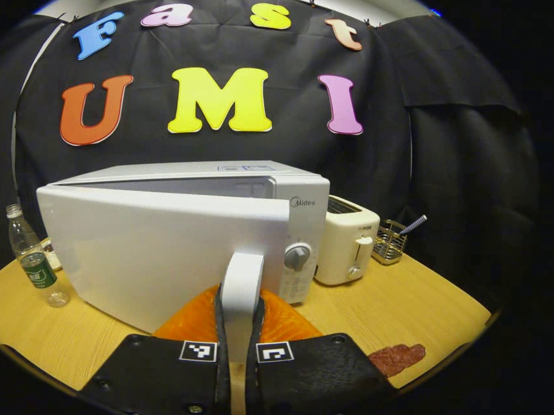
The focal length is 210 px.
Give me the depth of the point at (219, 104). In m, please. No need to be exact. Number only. 0.58
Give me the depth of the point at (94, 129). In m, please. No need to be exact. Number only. 0.42
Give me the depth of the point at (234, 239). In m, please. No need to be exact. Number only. 0.13
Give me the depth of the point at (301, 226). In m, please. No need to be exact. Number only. 0.25
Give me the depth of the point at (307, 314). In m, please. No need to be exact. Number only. 0.30
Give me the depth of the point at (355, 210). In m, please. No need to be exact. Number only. 0.39
